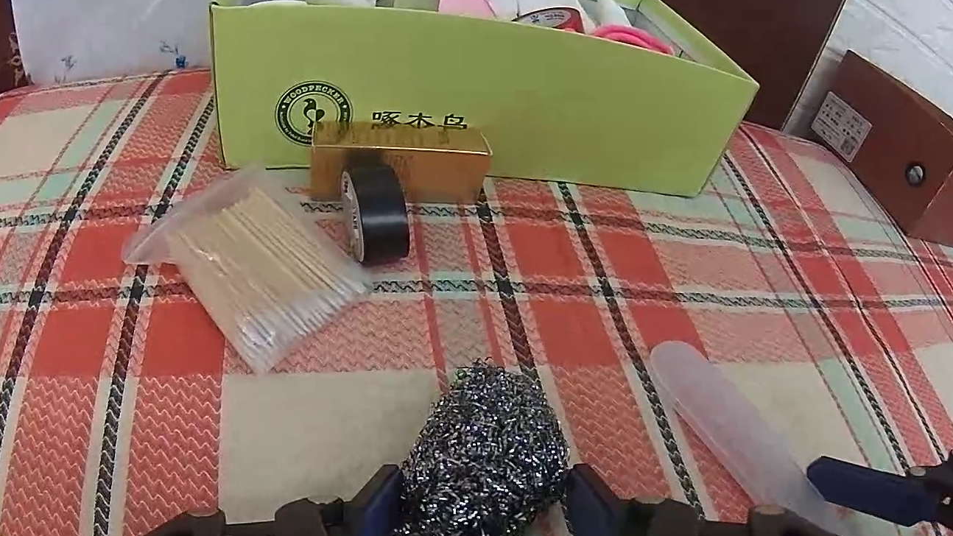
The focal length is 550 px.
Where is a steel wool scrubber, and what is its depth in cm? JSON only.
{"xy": [484, 478], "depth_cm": 13.3}
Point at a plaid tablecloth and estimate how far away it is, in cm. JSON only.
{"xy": [90, 434], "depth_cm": 14.8}
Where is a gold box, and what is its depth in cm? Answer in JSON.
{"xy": [414, 162], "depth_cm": 23.4}
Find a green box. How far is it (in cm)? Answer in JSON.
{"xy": [532, 96], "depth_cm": 24.0}
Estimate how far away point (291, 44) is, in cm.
19.5
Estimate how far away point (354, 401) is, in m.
0.182
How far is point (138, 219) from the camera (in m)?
0.207
